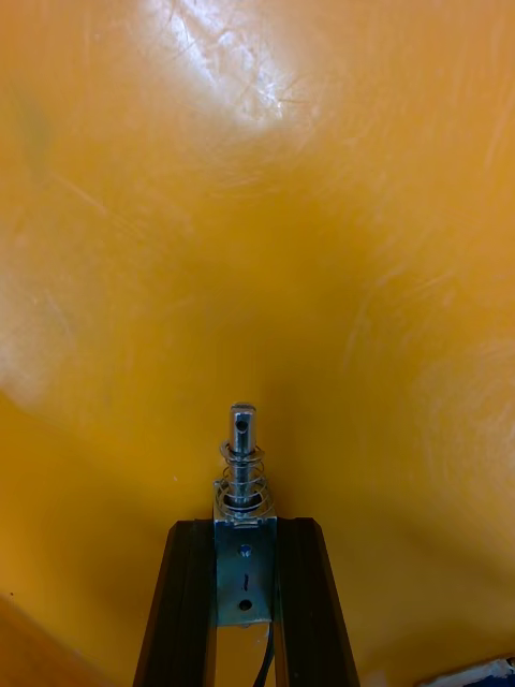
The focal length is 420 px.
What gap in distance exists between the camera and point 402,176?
3.19 inches

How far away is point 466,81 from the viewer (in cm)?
7.6

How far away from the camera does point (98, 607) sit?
0.377 ft

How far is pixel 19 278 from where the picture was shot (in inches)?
3.57

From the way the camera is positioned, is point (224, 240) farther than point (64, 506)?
No

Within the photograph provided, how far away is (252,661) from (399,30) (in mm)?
155

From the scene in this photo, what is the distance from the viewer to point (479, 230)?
8.3 cm

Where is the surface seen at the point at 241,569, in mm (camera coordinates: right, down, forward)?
(-1, 53, 94)

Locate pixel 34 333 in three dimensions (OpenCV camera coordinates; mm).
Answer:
(-48, 0, 94)

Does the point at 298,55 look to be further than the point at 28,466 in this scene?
No

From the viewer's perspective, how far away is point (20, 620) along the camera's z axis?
11.6 centimetres

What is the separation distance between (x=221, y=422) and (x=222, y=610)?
0.140ft

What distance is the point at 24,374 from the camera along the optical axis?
9.7 centimetres

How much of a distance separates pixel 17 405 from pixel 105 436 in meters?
0.022

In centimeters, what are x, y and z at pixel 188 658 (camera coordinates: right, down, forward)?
(-0.9, 5.1, 6.5)

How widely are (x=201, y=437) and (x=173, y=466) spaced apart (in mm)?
11

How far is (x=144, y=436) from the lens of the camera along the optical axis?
0.099 metres

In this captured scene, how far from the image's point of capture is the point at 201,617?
0.237ft

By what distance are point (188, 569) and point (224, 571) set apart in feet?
0.046

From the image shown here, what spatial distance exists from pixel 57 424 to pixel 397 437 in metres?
0.080
